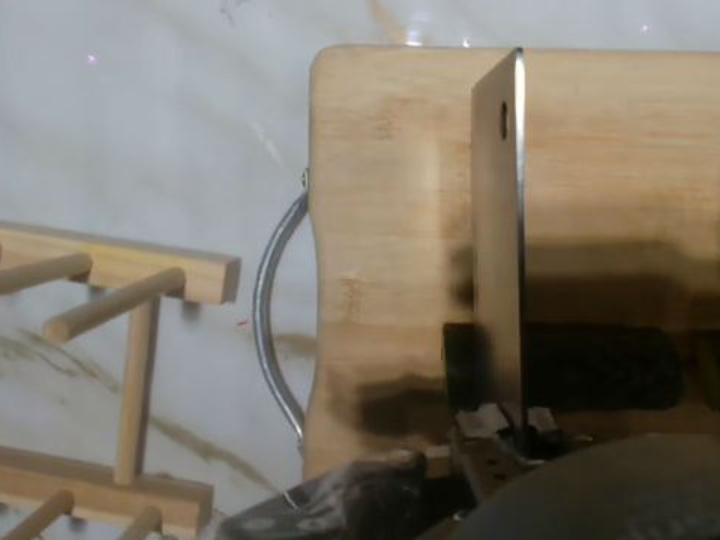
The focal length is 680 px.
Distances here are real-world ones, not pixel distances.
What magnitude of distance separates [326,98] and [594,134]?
0.111m

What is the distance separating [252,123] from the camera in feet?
1.009

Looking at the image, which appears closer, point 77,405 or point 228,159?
point 228,159

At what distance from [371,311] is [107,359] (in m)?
0.133

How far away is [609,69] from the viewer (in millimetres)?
269

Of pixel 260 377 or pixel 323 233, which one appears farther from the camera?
pixel 260 377

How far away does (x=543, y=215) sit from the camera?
11.08 inches

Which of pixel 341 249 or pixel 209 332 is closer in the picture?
pixel 341 249

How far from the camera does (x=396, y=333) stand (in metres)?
0.297

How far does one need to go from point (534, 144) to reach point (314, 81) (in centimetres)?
9.5

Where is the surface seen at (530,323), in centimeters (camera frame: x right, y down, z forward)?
(7.3, 2.3, 28.9)

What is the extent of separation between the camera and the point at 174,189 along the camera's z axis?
12.43 inches

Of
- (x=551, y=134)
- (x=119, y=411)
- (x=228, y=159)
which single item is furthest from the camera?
(x=119, y=411)

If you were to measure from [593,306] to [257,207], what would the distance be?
0.155 metres

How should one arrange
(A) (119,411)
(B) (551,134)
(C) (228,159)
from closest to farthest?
(B) (551,134) < (C) (228,159) < (A) (119,411)

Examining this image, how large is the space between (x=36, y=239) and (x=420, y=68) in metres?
0.184

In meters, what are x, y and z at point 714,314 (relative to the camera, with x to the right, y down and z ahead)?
(0.148, 0.019, 0.280)

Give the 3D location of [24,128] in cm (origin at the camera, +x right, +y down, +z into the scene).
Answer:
(-15.3, -6.5, 31.9)

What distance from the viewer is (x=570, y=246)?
0.282 metres

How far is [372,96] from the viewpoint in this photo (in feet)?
0.922

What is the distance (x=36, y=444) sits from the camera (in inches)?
13.44

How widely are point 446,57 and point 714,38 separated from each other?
114 millimetres

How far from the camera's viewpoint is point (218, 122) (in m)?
0.309
